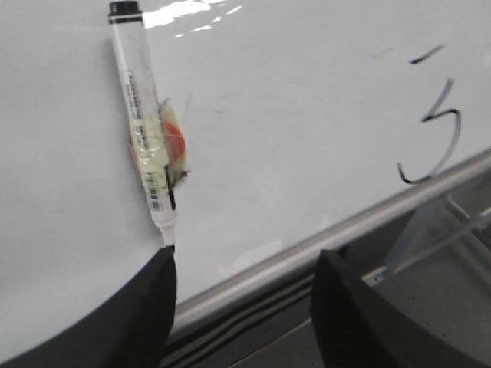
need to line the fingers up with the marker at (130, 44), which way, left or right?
left
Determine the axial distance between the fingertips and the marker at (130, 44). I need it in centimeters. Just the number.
8.5
